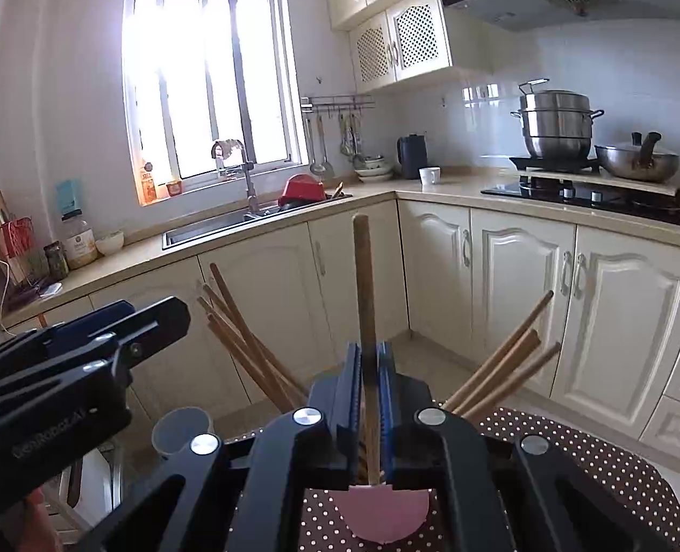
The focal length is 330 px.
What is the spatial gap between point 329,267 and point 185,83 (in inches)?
49.51

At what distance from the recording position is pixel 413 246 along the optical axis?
142.6cm

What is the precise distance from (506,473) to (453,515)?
0.075ft

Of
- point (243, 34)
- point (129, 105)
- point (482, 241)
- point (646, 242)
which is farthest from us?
point (243, 34)

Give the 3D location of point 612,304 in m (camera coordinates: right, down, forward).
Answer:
(0.760, 0.086, 0.699)

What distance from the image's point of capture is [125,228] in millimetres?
1345

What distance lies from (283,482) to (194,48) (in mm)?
1974

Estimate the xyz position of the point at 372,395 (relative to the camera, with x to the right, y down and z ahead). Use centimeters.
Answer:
(1.1, 4.4, 11.6)

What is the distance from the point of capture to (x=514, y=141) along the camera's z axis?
1366 mm

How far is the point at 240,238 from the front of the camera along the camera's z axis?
1.116m

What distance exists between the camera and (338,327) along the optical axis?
56.40 inches

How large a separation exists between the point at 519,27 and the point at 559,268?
1128mm

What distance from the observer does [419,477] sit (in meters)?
0.066

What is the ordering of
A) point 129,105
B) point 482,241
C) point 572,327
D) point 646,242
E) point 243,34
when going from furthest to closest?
point 243,34 > point 129,105 > point 482,241 > point 572,327 > point 646,242

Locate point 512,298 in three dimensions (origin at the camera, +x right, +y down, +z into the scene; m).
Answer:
(0.592, 0.079, 1.039)

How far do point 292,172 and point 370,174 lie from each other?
0.428 meters

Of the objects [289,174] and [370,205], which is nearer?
[370,205]

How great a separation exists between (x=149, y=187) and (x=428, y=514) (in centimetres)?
166.9

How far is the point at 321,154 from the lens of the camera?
1.792 metres

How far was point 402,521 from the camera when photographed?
0.201 m

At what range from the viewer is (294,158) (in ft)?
5.934

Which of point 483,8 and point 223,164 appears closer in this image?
point 483,8
